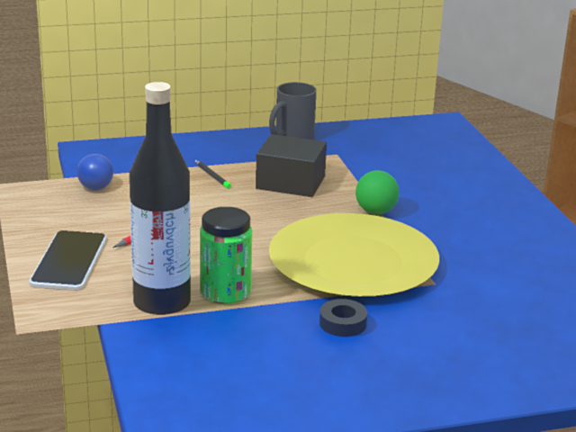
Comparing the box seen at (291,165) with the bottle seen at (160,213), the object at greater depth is the box.
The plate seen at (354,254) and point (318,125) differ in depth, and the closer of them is the plate seen at (354,254).
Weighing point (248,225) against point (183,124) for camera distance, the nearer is point (248,225).
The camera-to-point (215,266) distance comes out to 5 ft.
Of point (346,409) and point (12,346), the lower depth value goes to point (346,409).
